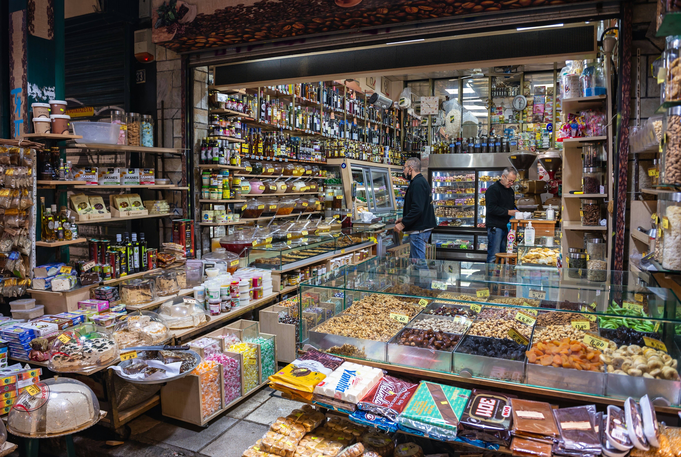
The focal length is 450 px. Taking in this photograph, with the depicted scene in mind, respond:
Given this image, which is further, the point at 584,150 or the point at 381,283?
the point at 584,150

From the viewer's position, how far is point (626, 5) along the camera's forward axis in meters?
3.40

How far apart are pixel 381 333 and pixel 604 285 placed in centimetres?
155

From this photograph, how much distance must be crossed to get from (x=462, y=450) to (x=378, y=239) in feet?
16.5

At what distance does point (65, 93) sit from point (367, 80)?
567 centimetres

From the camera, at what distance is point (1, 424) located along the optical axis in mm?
2135

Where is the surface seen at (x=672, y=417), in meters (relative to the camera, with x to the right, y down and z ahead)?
(1.38, 0.78, 1.85)

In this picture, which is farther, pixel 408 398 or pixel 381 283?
pixel 381 283

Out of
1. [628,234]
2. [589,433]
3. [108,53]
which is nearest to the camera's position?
[589,433]

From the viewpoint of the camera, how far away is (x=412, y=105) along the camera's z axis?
11.4 metres

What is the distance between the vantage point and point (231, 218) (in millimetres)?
5367

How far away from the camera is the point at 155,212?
15.5ft

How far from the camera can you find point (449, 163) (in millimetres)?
9289

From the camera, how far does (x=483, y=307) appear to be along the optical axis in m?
2.70

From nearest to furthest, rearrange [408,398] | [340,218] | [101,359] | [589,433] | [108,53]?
[589,433] < [408,398] < [101,359] < [108,53] < [340,218]

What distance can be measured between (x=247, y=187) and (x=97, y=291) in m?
2.27

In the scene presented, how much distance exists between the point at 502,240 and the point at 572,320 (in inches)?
176

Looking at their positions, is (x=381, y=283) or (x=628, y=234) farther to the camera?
(x=628, y=234)

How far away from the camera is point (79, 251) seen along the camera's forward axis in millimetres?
5738

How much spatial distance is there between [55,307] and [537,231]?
5630mm

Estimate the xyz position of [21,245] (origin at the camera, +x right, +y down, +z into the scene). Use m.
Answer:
(-2.45, 0.13, 3.42)

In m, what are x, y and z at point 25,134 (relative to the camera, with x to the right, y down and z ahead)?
(-2.51, -0.75, 3.55)

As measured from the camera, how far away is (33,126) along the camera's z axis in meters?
3.80
